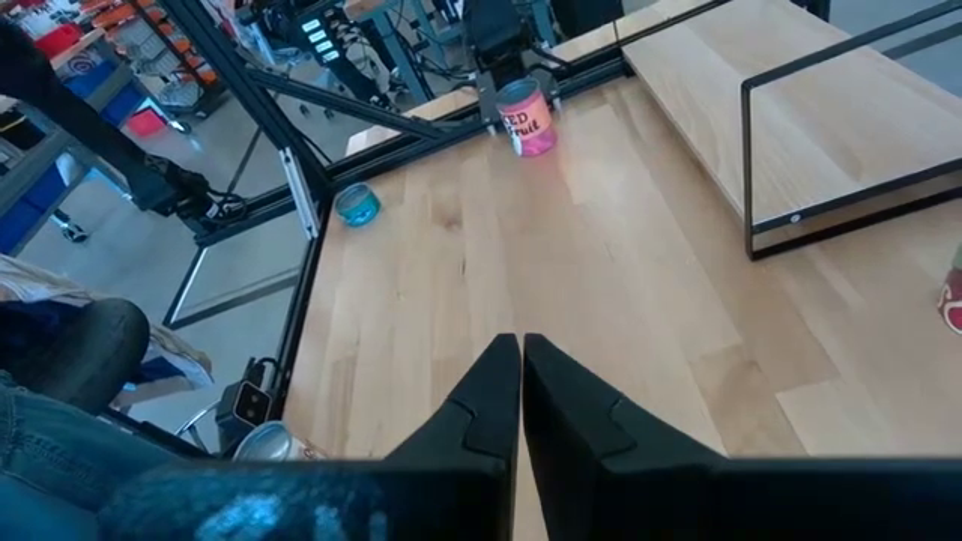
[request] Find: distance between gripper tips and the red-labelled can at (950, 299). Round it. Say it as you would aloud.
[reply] Thirty-nine centimetres.
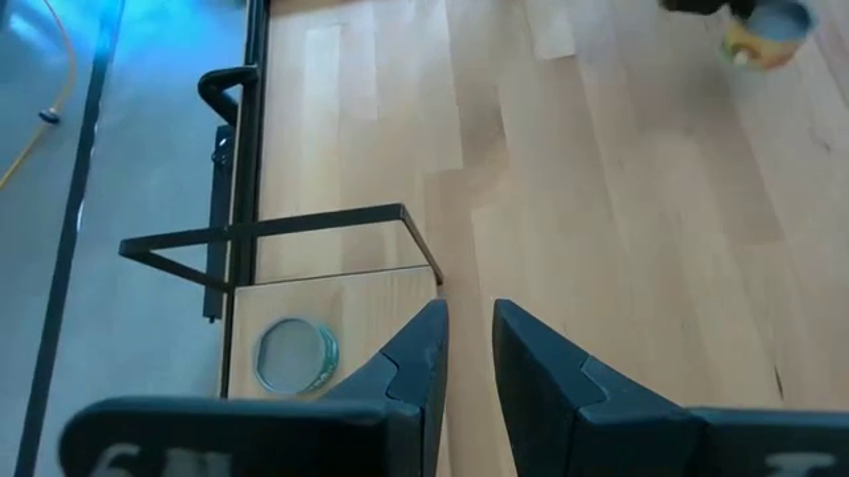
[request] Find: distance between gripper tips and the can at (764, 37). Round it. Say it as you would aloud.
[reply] Forty-one centimetres.
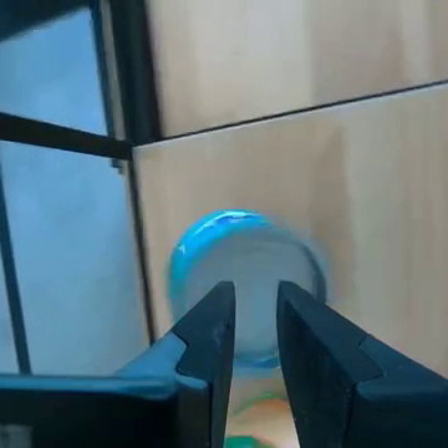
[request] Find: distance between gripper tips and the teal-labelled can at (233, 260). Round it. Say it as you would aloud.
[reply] Six centimetres.
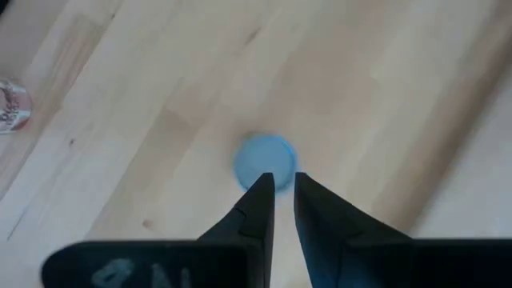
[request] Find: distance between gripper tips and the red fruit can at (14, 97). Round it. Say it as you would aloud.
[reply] Twenty-nine centimetres.
